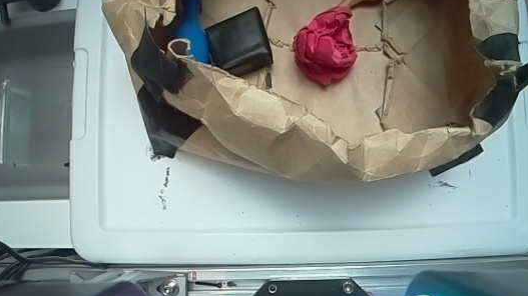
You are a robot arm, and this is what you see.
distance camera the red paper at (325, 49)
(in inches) Relative to the camera, the red paper at (325, 49) sits at a depth of 9.7 inches.
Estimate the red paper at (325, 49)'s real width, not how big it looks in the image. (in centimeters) Measured across, the red paper at (325, 49) comes to 4.7 centimeters.
